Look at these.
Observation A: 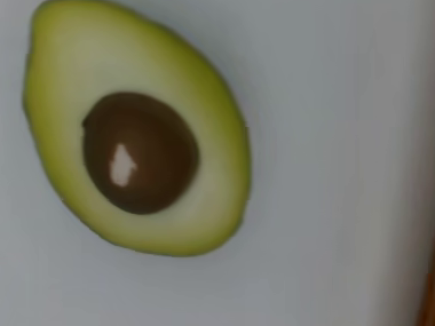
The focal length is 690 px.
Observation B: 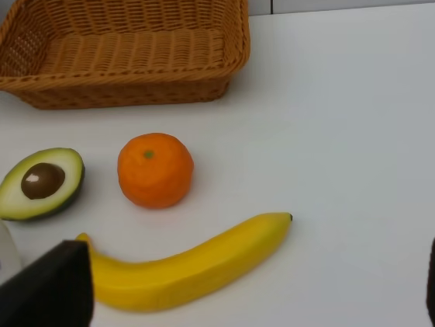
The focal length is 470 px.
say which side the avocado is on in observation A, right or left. left
